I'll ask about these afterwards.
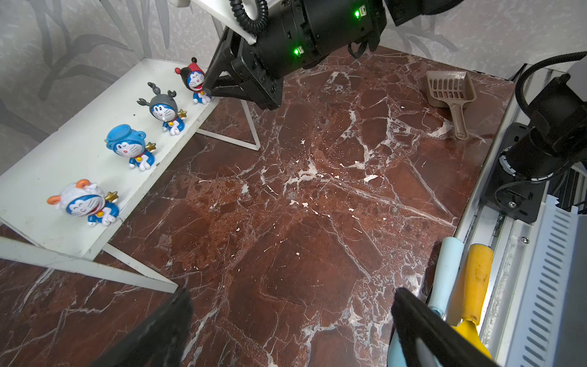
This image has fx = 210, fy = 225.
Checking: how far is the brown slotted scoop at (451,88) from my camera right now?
18.7 in

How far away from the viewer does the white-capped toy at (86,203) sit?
7.2 in

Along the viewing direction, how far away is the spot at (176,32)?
21.8 in

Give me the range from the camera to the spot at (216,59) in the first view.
8.3 in

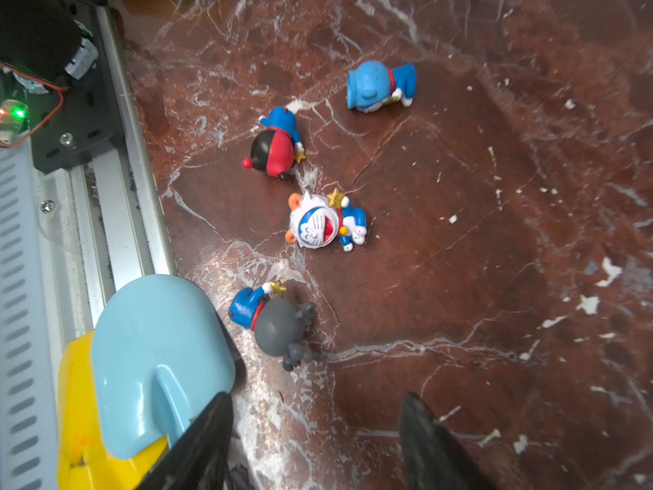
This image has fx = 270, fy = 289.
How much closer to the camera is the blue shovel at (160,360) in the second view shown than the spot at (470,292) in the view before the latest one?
4.7 in

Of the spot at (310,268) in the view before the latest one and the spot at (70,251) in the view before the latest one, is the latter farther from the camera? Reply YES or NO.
NO

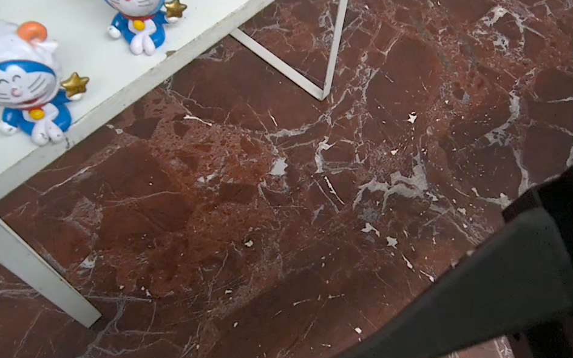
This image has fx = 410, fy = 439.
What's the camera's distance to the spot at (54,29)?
9.2 in

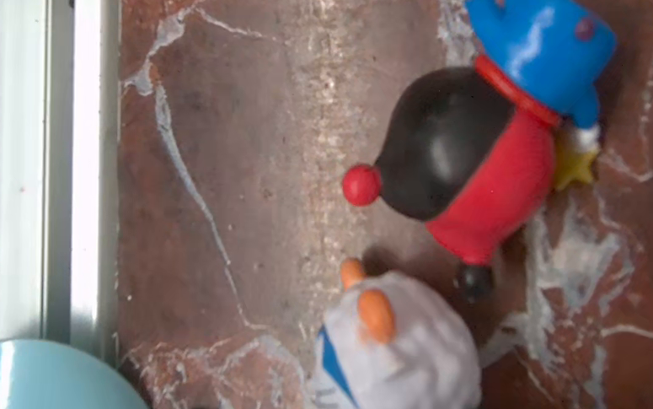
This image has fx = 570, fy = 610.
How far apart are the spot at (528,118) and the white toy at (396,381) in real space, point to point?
1.8 in

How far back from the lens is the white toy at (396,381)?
3.9 in

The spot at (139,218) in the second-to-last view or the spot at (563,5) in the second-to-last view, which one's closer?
the spot at (139,218) in the second-to-last view

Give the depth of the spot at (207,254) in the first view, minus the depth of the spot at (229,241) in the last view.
8.5 in

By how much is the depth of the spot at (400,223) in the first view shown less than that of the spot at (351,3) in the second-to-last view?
7.1 in

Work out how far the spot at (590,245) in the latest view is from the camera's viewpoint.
4.3 in

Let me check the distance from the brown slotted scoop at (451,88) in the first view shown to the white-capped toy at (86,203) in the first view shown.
26.0 in

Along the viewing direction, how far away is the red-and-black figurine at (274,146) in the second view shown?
6.9 in

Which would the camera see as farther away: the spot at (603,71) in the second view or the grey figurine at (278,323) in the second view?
the spot at (603,71) in the second view

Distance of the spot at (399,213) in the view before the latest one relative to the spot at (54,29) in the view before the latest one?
11.3 in

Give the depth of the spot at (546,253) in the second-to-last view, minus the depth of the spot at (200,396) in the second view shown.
-2.4 in

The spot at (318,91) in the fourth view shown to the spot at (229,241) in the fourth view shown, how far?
1.6 in

